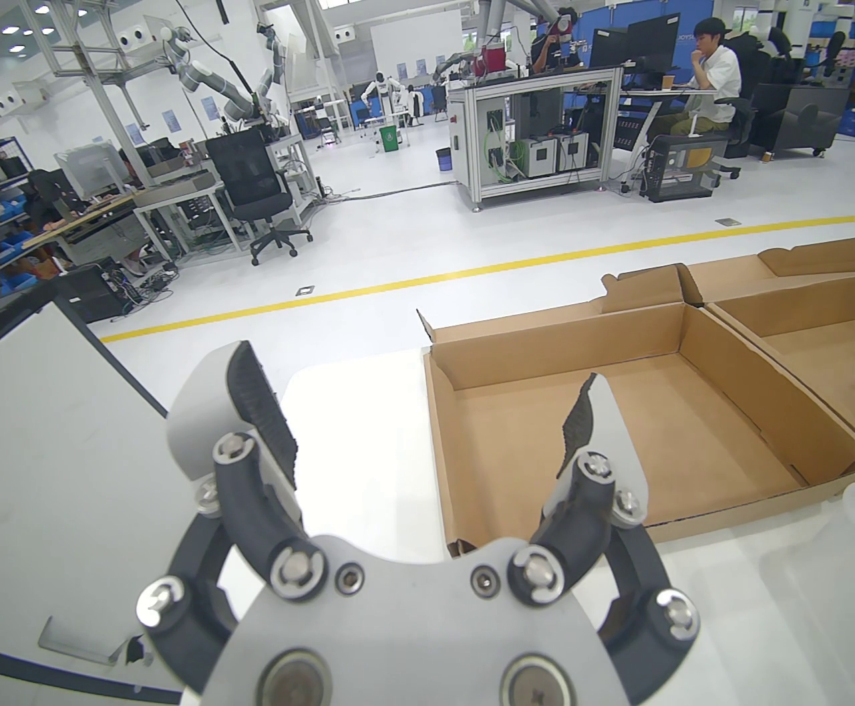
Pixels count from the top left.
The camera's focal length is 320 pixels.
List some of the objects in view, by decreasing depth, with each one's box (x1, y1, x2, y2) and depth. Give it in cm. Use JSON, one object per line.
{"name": "black office chair", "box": [317, 116, 342, 149], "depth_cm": 587.4}
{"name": "green bin", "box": [379, 125, 399, 152], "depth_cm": 549.7}
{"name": "whiteboard", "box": [371, 9, 463, 79], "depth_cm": 475.6}
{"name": "blue bin", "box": [436, 148, 452, 172], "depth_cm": 406.7}
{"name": "black office chair", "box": [206, 128, 313, 265], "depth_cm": 280.1}
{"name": "black office chair", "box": [715, 98, 756, 179], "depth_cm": 256.8}
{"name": "black computer tower", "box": [52, 263, 133, 323], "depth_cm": 251.4}
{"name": "black computer tower", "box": [641, 134, 728, 203], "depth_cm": 239.0}
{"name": "black computer monitor", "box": [588, 27, 629, 68], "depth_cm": 236.7}
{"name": "black computer monitor", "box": [627, 13, 681, 74], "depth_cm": 207.3}
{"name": "open cardboard box", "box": [423, 267, 855, 554], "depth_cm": 29.6}

